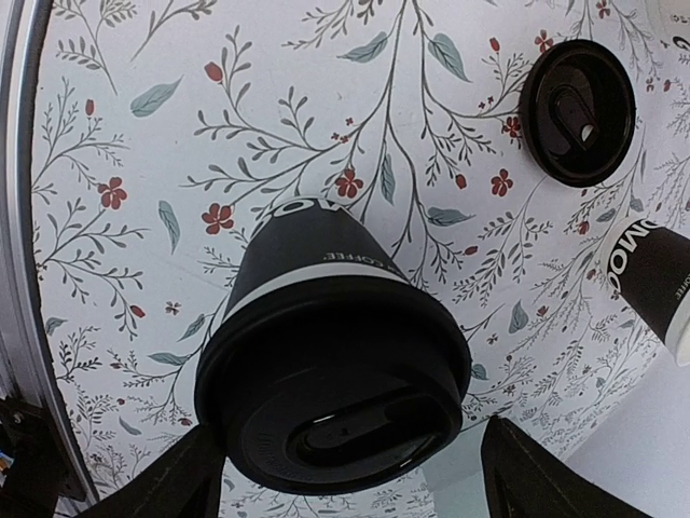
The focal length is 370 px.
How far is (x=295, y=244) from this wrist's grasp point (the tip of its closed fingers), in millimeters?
68

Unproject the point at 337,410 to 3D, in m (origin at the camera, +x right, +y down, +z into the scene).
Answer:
(-0.002, 0.040, 0.090)

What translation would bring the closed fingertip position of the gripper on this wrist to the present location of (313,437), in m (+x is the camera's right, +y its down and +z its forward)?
(-0.011, 0.000, 0.003)

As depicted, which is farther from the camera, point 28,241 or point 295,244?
point 28,241

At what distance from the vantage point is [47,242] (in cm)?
17.5

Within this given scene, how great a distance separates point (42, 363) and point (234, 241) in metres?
0.20

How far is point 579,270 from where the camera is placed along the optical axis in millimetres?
262

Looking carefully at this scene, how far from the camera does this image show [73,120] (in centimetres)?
14.8

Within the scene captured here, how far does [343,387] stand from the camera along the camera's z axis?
0.279 ft

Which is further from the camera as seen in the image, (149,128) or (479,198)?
(479,198)

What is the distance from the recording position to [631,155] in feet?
0.71

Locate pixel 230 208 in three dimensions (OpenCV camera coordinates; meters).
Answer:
(-0.063, -0.026, 0.190)

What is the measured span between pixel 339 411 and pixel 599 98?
0.23 meters

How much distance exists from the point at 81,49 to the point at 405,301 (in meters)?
0.19

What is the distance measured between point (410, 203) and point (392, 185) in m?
0.02

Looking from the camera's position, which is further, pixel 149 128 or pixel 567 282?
pixel 567 282

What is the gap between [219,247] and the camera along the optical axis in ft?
0.66

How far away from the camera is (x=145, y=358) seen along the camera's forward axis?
0.23 meters

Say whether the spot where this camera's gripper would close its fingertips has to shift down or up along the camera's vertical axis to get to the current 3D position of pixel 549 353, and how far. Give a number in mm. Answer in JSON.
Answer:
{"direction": "down", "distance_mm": 40}

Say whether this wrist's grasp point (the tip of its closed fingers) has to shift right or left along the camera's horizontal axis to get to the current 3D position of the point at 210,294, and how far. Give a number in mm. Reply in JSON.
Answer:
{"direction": "left", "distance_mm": 84}

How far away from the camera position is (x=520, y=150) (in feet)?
0.66

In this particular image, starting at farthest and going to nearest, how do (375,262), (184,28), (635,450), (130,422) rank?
(635,450), (130,422), (184,28), (375,262)

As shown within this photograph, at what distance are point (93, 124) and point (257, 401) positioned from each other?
6.57 inches

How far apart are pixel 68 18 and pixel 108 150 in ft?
0.25

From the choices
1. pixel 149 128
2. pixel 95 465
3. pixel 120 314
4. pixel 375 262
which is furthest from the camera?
pixel 95 465

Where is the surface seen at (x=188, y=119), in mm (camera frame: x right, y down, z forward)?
(-79, -68, 163)

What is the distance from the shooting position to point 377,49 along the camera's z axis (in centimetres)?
16.3
